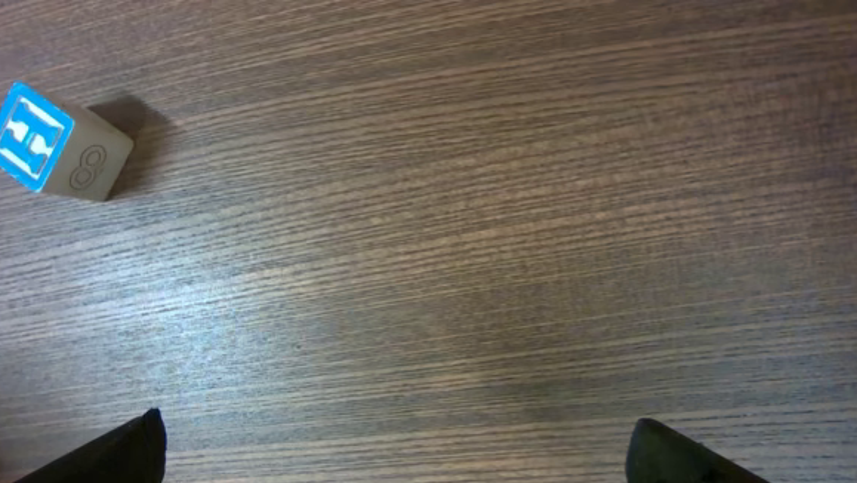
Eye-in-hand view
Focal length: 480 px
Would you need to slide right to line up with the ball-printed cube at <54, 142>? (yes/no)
No.
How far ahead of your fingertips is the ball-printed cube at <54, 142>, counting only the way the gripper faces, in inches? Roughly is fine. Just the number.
4
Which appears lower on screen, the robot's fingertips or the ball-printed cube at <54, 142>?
The robot's fingertips.
